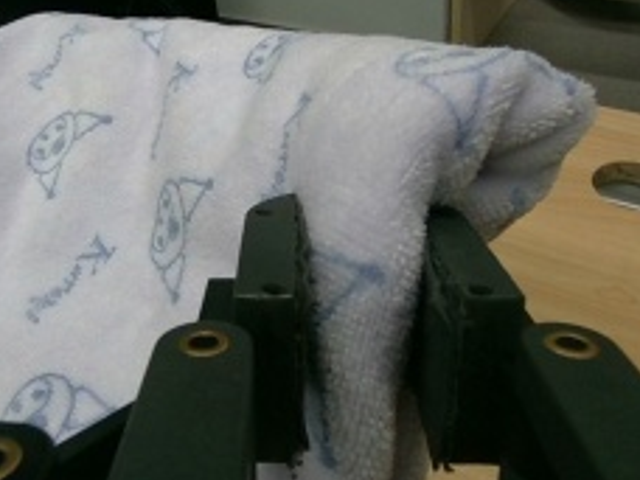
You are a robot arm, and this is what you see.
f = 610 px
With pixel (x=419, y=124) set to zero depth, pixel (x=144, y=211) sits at six centimetres.
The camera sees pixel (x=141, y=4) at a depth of one hundred thirty-five centimetres.
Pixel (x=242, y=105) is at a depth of fourteen centimetres.
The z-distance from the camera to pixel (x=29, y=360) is twelve centimetres.
